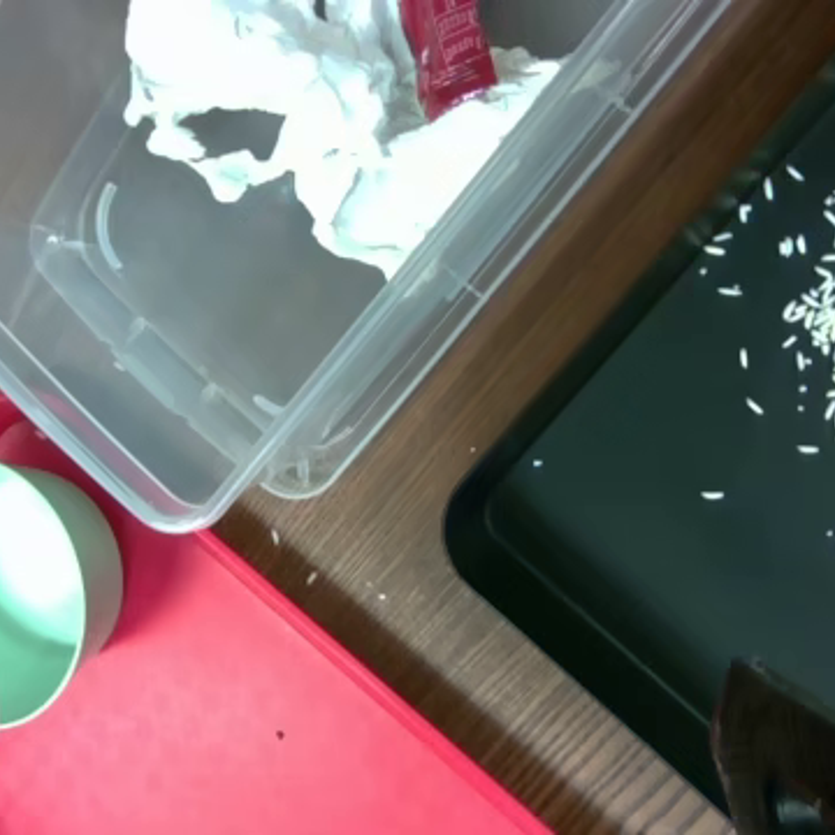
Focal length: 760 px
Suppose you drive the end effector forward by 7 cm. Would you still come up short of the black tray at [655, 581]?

yes

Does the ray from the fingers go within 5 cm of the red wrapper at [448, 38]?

no

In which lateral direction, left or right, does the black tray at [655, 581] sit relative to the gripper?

right

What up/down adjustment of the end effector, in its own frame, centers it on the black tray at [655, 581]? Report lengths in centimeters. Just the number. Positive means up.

-10.1

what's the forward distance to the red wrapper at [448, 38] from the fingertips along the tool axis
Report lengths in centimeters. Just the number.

21.4

